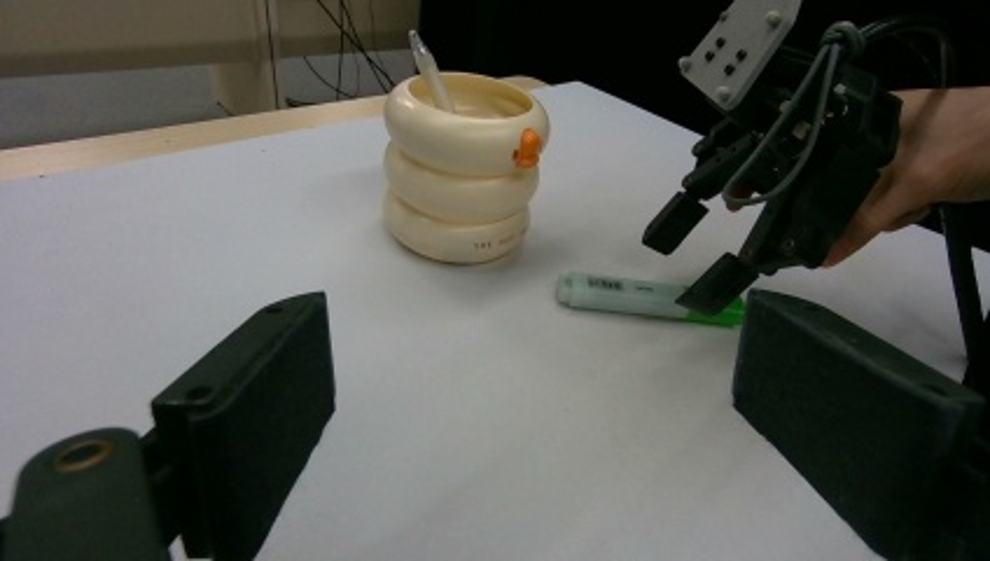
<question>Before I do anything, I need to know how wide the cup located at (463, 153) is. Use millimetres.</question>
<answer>about 93mm</answer>
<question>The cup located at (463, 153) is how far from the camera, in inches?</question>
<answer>about 11.1in</answer>
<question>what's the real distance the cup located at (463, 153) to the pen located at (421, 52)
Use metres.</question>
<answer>about 0.084m</answer>
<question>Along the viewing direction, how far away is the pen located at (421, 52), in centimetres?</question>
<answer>about 31.6cm</answer>
